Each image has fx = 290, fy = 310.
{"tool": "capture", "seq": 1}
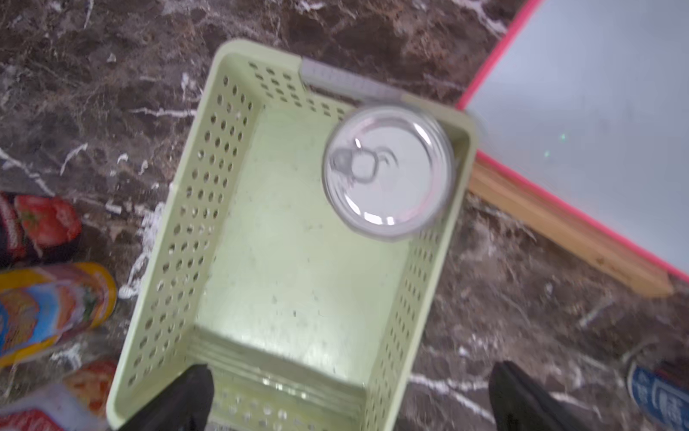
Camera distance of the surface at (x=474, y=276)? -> 29.4 centimetres
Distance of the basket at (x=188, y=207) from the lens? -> 24.6 centimetres
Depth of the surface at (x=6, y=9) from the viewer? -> 32.1 centimetres
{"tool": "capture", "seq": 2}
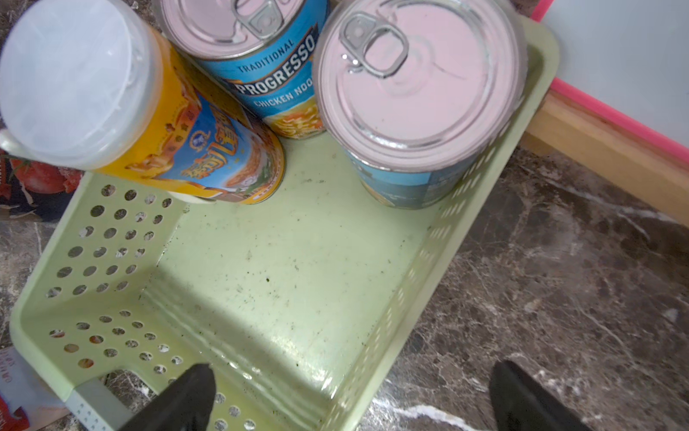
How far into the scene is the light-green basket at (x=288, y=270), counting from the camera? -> 23.8 centimetres
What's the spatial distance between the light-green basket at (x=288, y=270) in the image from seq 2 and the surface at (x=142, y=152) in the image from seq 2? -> 13.9 centimetres
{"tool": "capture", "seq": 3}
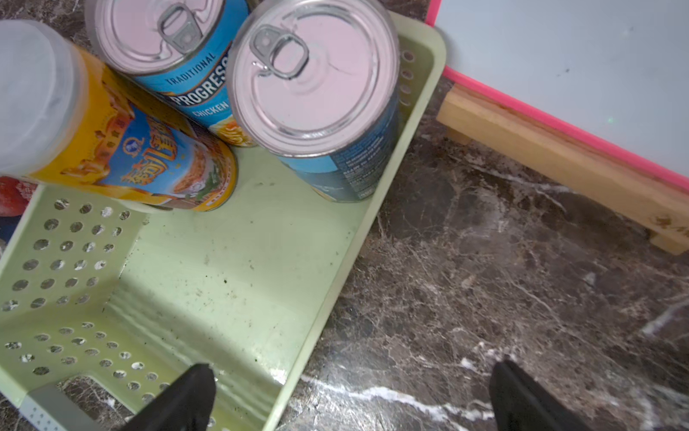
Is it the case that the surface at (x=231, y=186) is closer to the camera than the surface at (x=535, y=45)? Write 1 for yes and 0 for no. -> 0
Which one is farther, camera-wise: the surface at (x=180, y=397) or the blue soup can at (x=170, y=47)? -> the blue soup can at (x=170, y=47)
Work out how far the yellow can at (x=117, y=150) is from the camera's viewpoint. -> 15.2 centimetres
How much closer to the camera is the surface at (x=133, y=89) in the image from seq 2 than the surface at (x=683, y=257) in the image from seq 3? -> 8.8 centimetres
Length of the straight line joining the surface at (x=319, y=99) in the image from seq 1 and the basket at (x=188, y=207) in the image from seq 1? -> 14.1 centimetres
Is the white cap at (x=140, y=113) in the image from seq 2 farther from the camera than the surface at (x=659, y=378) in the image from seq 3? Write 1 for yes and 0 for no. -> 0
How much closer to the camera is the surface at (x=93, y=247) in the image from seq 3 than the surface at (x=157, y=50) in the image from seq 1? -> 7.4 centimetres
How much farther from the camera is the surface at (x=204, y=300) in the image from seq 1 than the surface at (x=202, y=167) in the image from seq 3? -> 9.5 centimetres
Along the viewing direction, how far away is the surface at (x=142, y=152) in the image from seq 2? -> 12.3 centimetres
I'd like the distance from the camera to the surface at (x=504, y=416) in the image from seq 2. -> 8.5 centimetres
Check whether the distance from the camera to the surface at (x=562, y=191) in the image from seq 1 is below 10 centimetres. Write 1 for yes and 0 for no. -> 0
